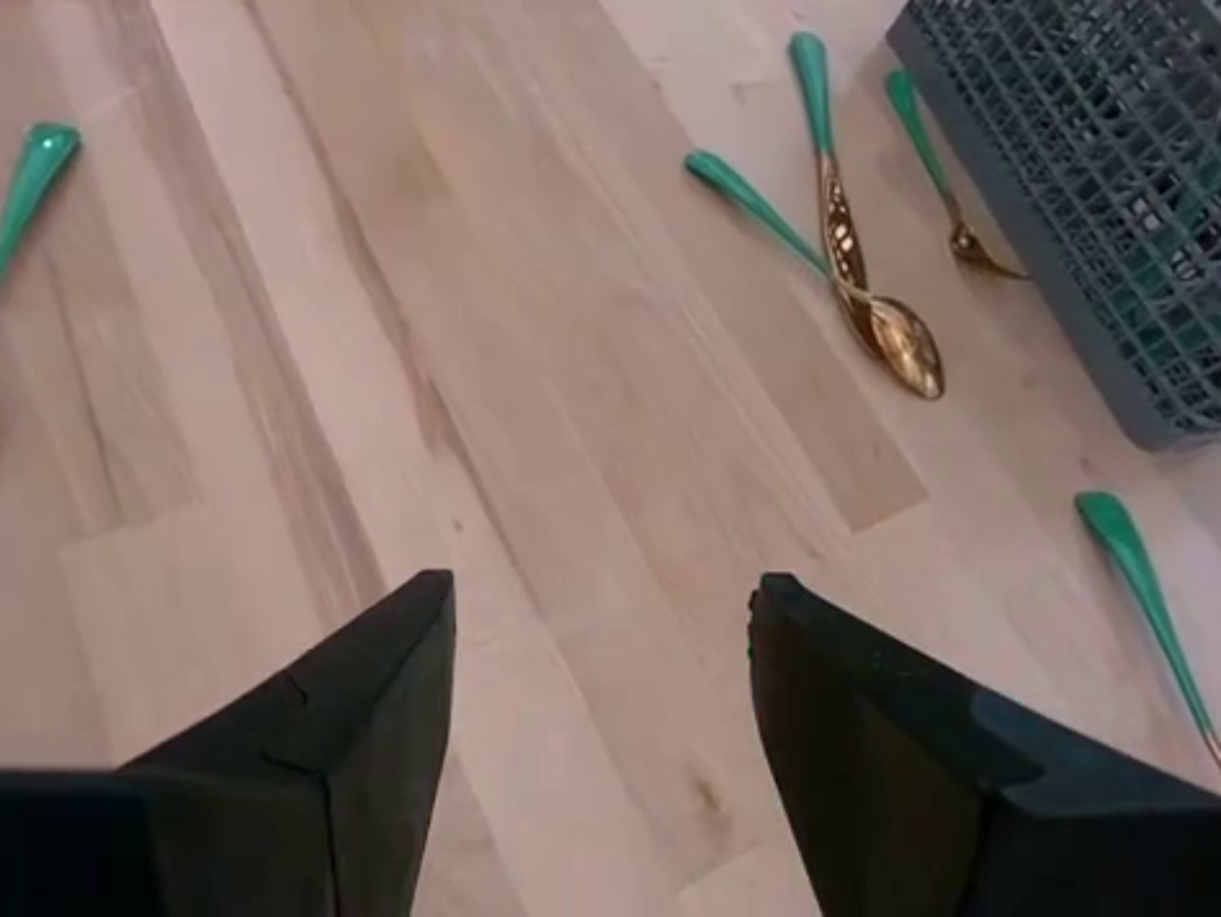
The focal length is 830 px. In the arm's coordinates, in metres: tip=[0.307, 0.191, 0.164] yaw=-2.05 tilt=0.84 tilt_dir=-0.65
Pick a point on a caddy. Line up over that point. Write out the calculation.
Caddy: pixel (1165, 199)
Where the gripper would land: (455, 760)
Error right in the image: about 0.307 m
Error up in the image: about 0.242 m
Image right, in the arm's axes = (cos(yaw), sin(yaw)) = (cos(-2.05), sin(-2.05)) = (-0.461, -0.887)
Image up, in the arm's axes = (-sin(yaw), cos(yaw)) = (0.887, -0.461)
Move = error right * image right + error up * image up = 0.307 * (-0.461, -0.887) + 0.242 * (0.887, -0.461) = (0.073, -0.384) m
Target = tip + move = (0.307, 0.191) + (0.073, -0.384) = (0.380, -0.193) m
Length of the move = sqrt(0.073^2 + (-0.384)^2) = 0.391 m
Lined up to begin with (within 0.02 m)? 0.391 >= 0.02, so no
